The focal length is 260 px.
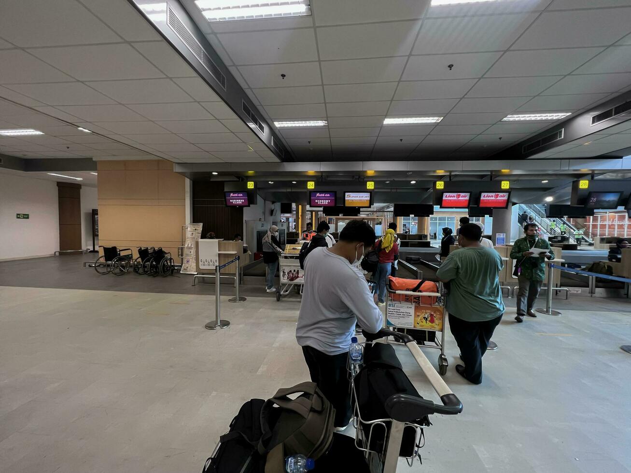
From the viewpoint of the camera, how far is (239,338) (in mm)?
3902

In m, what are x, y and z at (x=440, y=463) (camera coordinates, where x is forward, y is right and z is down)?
(1.87, 0.89, 1.62)

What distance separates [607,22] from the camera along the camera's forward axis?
2826 mm

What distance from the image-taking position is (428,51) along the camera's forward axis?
3354mm

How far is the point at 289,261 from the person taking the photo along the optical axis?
5828 millimetres

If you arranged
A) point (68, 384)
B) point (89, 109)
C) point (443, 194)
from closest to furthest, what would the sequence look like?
1. point (68, 384)
2. point (89, 109)
3. point (443, 194)

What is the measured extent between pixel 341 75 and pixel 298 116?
1.84 metres

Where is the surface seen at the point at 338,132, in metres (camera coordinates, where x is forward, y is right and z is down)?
(6.61, 0.58, -2.61)

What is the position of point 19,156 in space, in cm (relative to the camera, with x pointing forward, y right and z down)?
(918, -1036, -280)

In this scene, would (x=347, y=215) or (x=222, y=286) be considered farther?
(x=347, y=215)

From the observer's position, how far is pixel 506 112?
517cm

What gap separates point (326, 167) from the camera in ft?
27.4

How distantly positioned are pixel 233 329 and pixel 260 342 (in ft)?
2.32

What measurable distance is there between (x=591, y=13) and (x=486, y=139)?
4.60 m

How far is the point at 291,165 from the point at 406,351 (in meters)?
6.47

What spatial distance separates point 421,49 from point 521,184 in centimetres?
1054

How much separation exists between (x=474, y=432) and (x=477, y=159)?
9.22m

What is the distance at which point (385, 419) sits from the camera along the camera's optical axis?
108 centimetres

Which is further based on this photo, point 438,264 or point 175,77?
point 438,264

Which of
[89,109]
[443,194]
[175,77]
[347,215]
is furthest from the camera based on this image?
[347,215]

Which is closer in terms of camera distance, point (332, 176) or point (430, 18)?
point (430, 18)

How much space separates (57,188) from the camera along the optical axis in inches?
525

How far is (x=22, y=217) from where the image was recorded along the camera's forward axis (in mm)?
11844
